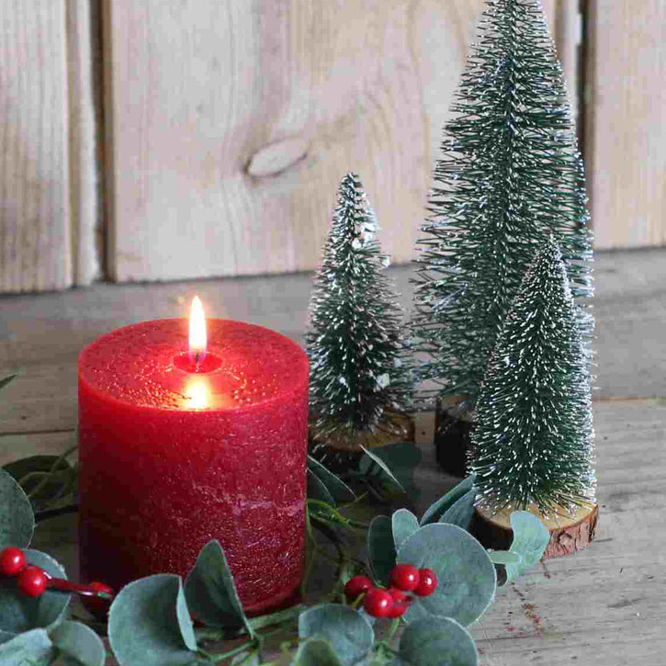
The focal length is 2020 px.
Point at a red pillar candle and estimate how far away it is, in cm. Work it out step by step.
Location: (194, 454)
Opposite edges: (168, 319), (247, 609)
Size in pixels = sqrt((247 - 168)^2 + (609 - 319)^2) = 301 px
Real size ≈ 12.5 cm
Depth = focal length * real size / size in pixels = 2020 * 12.5 / 301 = 83.9 cm
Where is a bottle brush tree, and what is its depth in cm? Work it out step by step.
Location: (355, 327)
Opposite edges: (353, 174), (355, 436)
Size in pixels = sqrt((355 - 353)^2 + (436 - 174)^2) = 262 px
Real size ≈ 12.7 cm
Depth = focal length * real size / size in pixels = 2020 * 12.7 / 262 = 97.9 cm
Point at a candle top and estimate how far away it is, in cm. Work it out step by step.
Location: (180, 389)
Opposite edges: (78, 366), (308, 367)
Size in pixels = sqrt((308 - 78)^2 + (367 - 366)^2) = 230 px
Real size ≈ 9.7 cm
Depth = focal length * real size / size in pixels = 2020 * 9.7 / 230 = 85.2 cm
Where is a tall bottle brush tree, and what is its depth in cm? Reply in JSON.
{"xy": [499, 191], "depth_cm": 96.6}
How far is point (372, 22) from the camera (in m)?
1.25
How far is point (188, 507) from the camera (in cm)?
82.6
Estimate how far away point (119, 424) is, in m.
0.82
